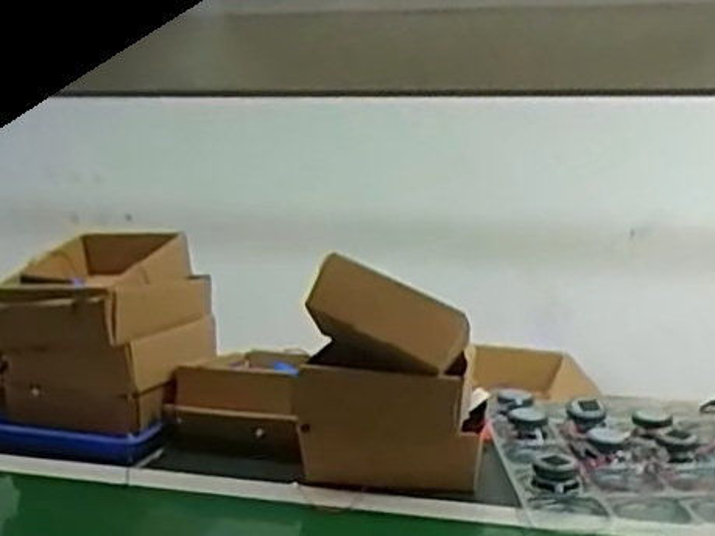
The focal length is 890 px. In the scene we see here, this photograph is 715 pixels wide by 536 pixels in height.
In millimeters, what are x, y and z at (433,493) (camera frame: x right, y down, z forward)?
(87, 256, 1006)

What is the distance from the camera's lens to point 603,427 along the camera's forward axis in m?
1.132

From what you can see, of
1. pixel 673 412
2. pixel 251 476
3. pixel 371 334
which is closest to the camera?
pixel 371 334

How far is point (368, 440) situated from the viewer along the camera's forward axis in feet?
3.313

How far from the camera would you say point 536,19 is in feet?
1.622

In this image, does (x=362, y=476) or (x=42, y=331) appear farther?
(x=42, y=331)

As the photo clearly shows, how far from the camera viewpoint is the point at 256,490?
103.2 cm

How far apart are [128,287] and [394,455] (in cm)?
41.4

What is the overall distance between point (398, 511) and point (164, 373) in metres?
0.404

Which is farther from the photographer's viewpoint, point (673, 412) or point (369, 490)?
point (673, 412)

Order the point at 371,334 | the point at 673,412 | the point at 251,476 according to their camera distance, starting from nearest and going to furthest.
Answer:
the point at 371,334 < the point at 251,476 < the point at 673,412

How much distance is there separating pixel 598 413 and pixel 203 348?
0.550m

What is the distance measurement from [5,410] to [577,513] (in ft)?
2.398

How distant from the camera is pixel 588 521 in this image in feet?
3.067

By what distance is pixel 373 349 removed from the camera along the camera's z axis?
3.330 feet

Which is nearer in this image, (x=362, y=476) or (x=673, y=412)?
(x=362, y=476)

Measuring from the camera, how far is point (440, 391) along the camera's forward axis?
981 millimetres

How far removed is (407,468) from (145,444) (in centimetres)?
34.9

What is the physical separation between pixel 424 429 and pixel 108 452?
405 millimetres

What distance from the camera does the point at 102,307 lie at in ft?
3.629

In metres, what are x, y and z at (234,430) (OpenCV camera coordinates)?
(-0.154, 0.204, 1.119)

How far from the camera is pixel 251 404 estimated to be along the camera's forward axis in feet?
3.639

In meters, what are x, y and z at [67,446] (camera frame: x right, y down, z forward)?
(-0.360, 0.222, 1.122)
